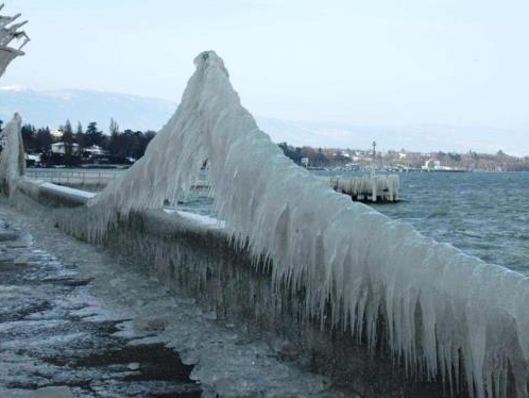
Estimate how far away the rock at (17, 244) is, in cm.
1146.1
